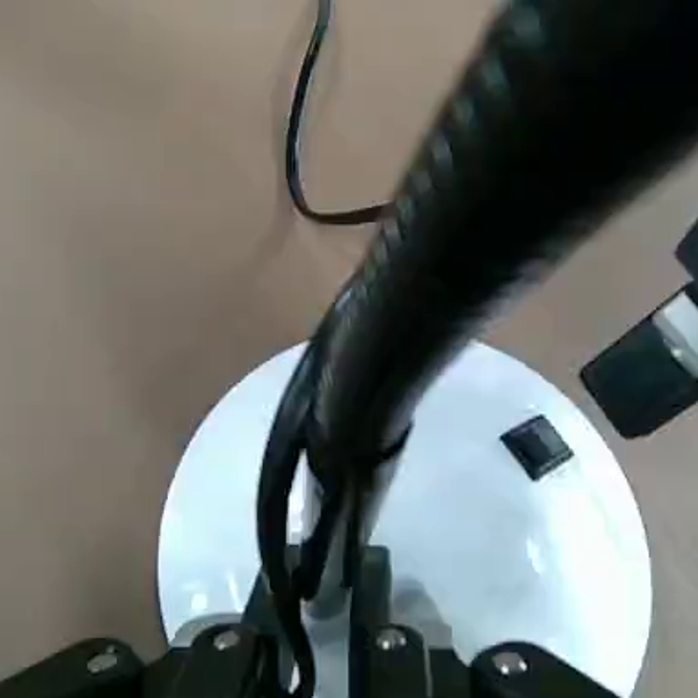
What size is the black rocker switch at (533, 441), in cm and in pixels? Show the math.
True size: about 1.6 cm
Edge pixels: (521, 425), (553, 467)
Apparent size = sqrt((553 - 521)^2 + (467 - 425)^2) = 53 px
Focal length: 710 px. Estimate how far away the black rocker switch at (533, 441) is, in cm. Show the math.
Distance = focal length * true size / apparent size = 710 * 1.6 / 53 = 21.4 cm
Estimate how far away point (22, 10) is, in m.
0.29
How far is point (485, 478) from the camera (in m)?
0.22
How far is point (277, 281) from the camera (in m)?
0.25
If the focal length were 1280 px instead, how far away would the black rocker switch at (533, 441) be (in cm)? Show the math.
Distance = focal length * true size / apparent size = 1280 * 1.6 / 53 = 38.6 cm
